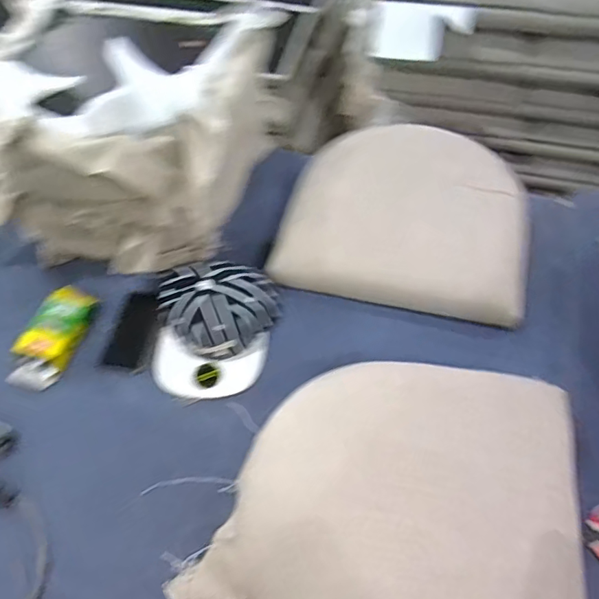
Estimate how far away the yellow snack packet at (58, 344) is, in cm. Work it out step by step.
Edge pixels: (79, 288), (21, 387)
Real size parallel to the image plane ≈ 19.6 cm
Apparent size = √((79 - 21)² + (387 - 288)²) = 115 px
Focal length ≈ 500 px
Depth = focal length × real size / apparent size = 500 × 19.6 / 115 = 85.2 cm
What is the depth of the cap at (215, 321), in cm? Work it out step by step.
Edge pixels: (215, 260), (215, 399)
Real size parallel to the image plane ≈ 23.2 cm
Apparent size = 399 - 260 = 139 px
Depth = focal length × real size / apparent size = 500 × 23.2 / 139 = 83.5 cm
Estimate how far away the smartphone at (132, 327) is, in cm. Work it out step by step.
Edge pixels: (142, 291), (122, 370)
Real size parallel to the image plane ≈ 14.5 cm
Apparent size = √((142 - 122)² + (370 - 291)²) = 81 px
Depth = focal length × real size / apparent size = 500 × 14.5 / 81 = 89.5 cm
